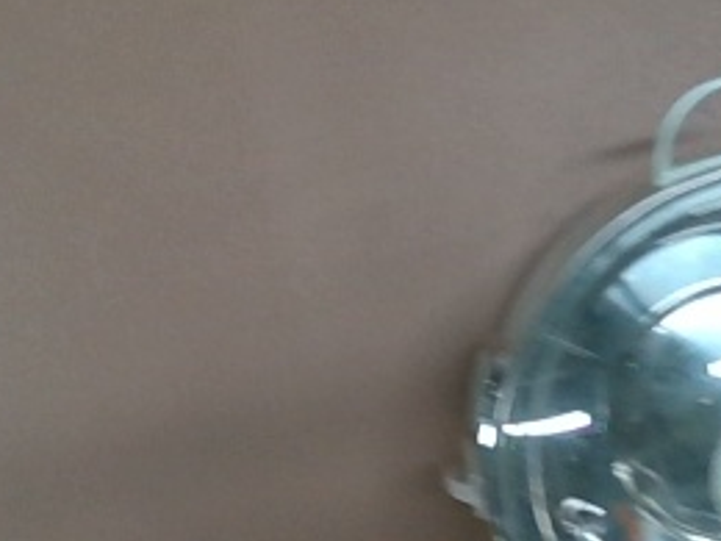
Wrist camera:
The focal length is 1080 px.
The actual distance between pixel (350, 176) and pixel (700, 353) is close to 0.20 metres.
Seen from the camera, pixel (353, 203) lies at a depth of 0.56 metres.
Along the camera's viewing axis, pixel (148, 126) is 0.57 metres out.
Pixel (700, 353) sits 0.51 metres from the camera.
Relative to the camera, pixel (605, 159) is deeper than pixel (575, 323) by 0.10 metres.
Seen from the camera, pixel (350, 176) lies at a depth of 0.56 metres.
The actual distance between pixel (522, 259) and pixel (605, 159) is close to 0.07 metres.
